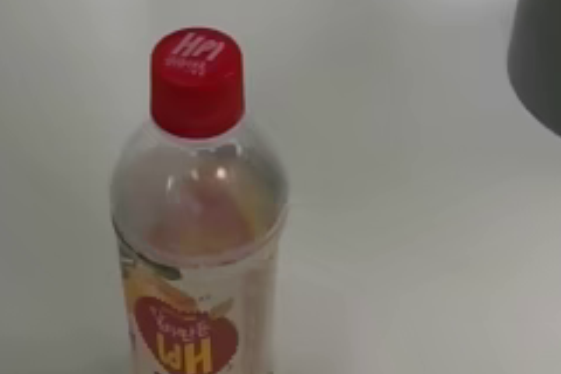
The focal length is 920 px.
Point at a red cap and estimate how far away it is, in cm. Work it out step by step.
Location: (192, 80)
Edges: (197, 29), (197, 139)
Apparent size = 139 - 29 = 110 px
Actual size ≈ 3.6 cm
Depth = focal length * actual size / apparent size = 920 * 3.6 / 110 = 30.1 cm
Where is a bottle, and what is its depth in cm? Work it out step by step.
Location: (197, 211)
Edges: (118, 234), (279, 234)
Apparent size = 279 - 118 = 161 px
Actual size ≈ 5.9 cm
Depth = focal length * actual size / apparent size = 920 * 5.9 / 161 = 33.7 cm
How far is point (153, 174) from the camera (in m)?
0.318
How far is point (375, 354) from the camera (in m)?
0.472
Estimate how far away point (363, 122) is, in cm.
57.2
